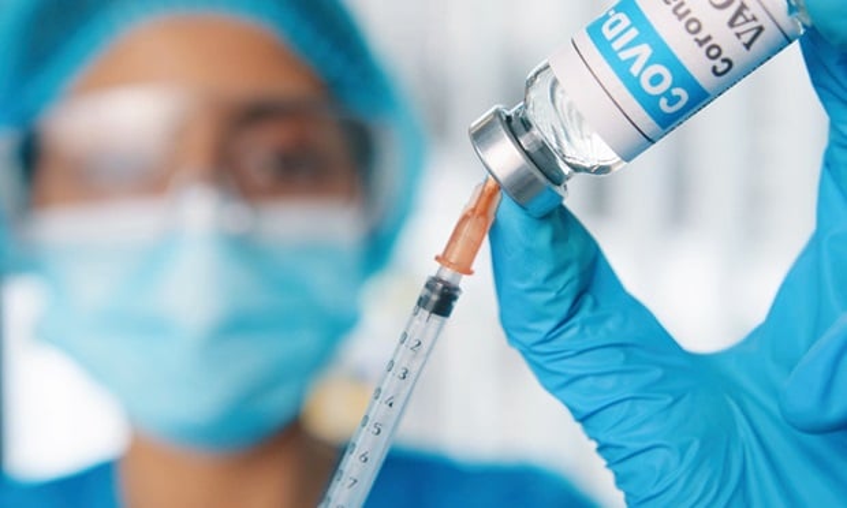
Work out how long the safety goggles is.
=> Roughly 6.0 inches.
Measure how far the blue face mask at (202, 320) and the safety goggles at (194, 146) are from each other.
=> Roughly 3.0 inches.
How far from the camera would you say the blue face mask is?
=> Roughly 26.2 inches.
